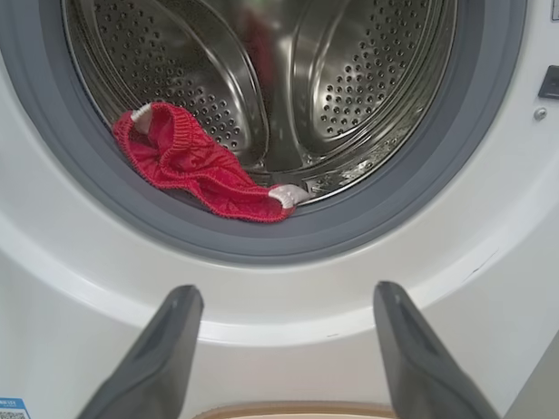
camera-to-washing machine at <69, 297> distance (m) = 0.36
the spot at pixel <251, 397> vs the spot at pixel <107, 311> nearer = spot at pixel <107, 311>
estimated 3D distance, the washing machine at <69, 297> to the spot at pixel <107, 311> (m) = 0.03
